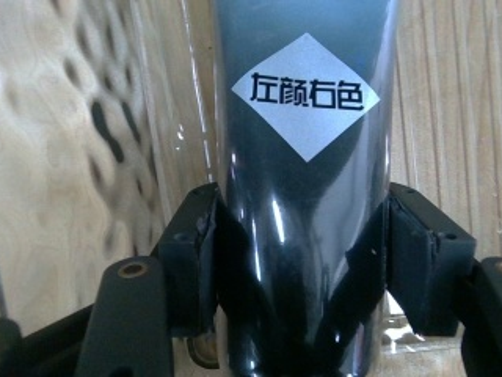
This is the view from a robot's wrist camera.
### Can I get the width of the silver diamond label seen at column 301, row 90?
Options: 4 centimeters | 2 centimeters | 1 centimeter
2 centimeters

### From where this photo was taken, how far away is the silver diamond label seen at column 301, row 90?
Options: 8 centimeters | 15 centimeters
8 centimeters

